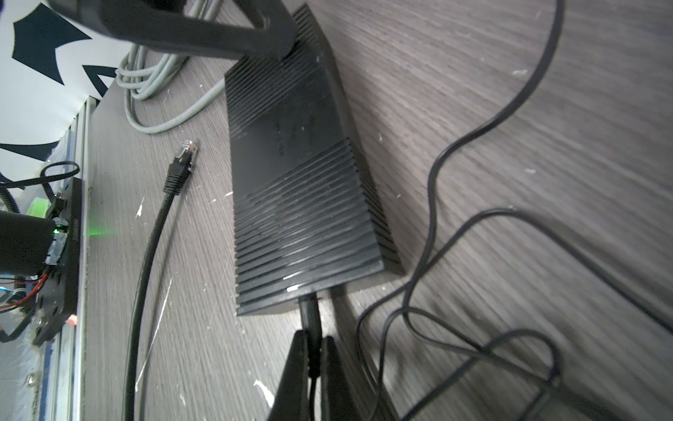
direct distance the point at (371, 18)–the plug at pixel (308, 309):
154 millimetres
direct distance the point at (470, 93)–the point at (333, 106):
58 millimetres
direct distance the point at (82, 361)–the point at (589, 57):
375 millimetres
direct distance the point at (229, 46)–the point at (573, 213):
148 millimetres
